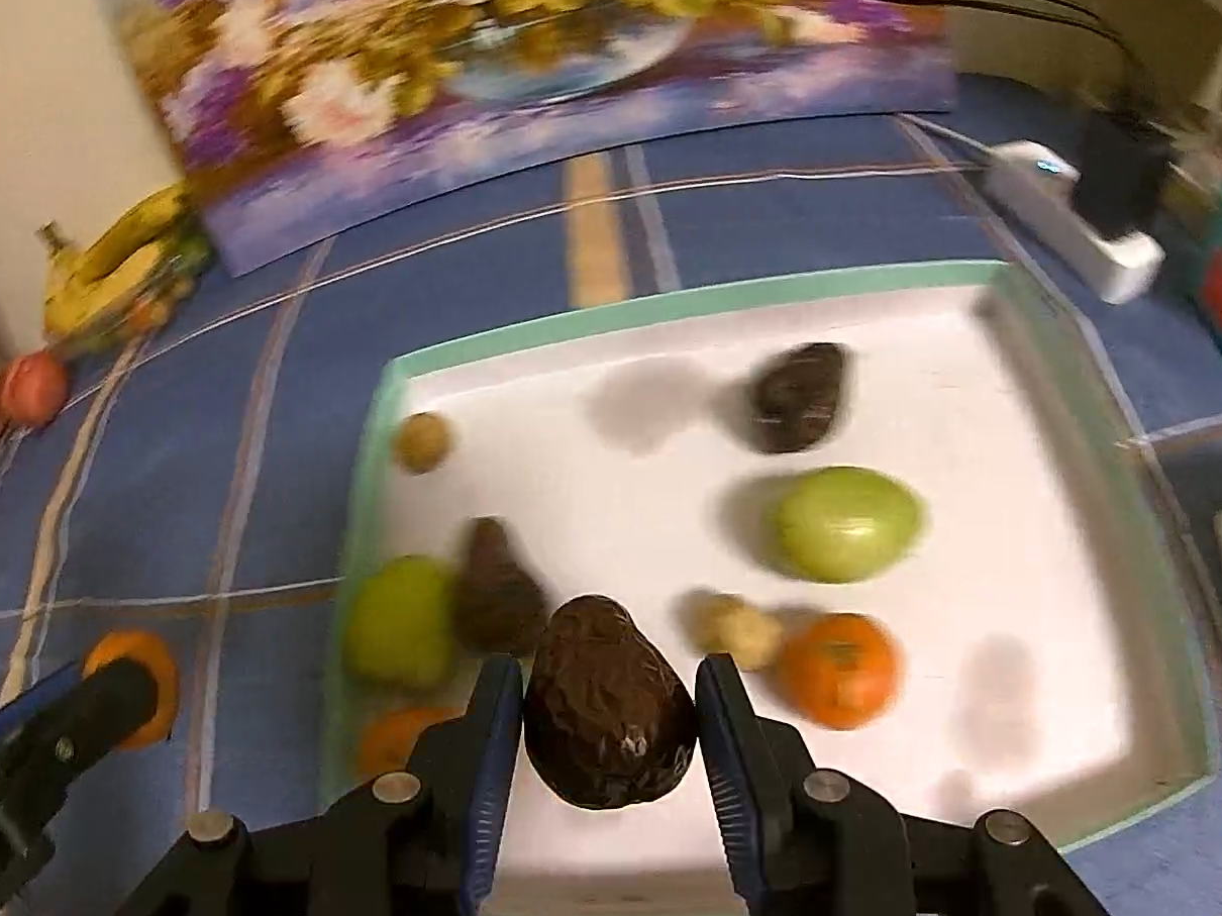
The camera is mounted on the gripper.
Determine whether the dark wrinkled fruit @ x=607, y=709 or the green mango-shaped fruit @ x=843, y=522 is closer to the camera.
=> the dark wrinkled fruit
If you measured from the camera, would the flower painting or the tray be closer?
=> the tray
Is the breadth of the dark wrinkled fruit @ x=607, y=709 smaller than 8 cm?
=> yes
